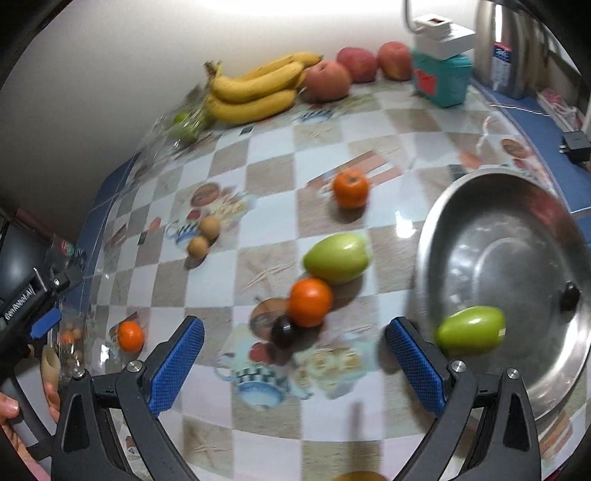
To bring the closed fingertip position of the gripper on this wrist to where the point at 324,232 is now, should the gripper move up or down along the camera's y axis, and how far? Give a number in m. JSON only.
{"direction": "up", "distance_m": 0.058}

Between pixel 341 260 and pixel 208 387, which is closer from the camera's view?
pixel 341 260

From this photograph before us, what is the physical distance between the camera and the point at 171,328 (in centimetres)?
22.7

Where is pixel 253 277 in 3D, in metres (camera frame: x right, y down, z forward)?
(-0.040, 0.023, 0.219)

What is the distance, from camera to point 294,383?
0.551 ft

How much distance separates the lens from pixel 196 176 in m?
0.320

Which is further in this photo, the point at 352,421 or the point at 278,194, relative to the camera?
the point at 278,194

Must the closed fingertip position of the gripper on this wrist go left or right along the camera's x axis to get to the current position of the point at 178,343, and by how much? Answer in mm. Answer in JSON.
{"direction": "left", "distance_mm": 50}

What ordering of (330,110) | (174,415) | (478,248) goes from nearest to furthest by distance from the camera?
(478,248) < (174,415) < (330,110)

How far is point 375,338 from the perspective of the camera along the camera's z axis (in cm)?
16.4

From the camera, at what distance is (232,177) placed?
28.8cm

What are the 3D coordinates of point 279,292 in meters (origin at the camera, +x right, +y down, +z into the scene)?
(-0.013, 0.035, 0.205)

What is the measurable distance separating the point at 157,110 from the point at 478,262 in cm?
68.8

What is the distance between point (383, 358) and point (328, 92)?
350mm

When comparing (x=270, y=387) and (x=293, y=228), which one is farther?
(x=293, y=228)

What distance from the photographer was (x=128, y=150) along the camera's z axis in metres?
0.499

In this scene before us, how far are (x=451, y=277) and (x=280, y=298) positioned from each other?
0.154m

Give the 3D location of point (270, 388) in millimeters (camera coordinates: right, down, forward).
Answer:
(-21, 115, 171)

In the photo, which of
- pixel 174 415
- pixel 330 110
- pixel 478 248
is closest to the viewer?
pixel 478 248

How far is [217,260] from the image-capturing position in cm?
24.2

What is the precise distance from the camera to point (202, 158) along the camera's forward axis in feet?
1.102

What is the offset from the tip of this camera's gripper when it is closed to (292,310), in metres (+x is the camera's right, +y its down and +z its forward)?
(-0.003, 0.005, 0.037)

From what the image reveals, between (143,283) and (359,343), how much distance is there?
0.956ft

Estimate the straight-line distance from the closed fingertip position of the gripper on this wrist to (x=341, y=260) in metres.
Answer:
0.058

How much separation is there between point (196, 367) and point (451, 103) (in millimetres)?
483

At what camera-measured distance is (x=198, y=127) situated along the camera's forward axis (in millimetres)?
358

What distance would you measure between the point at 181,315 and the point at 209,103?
1.182 ft
